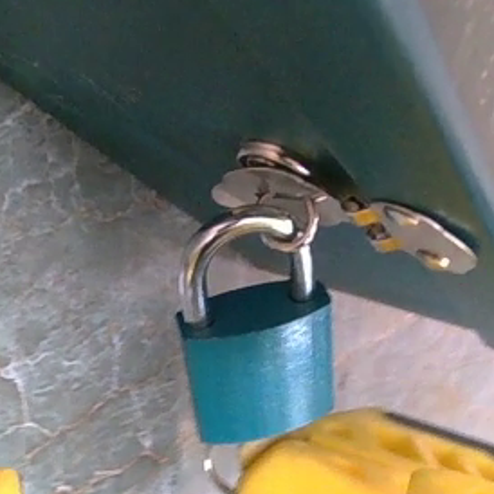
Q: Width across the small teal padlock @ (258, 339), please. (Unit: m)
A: 0.025 m
